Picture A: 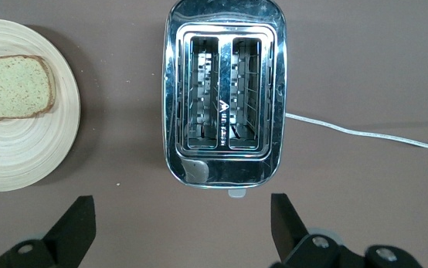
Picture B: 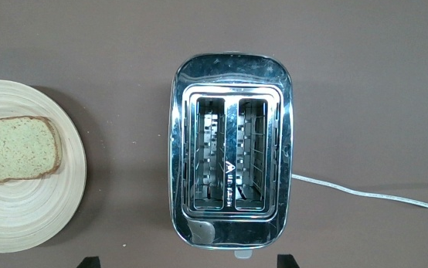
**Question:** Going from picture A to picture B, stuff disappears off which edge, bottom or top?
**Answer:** bottom

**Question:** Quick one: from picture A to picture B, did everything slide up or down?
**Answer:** down

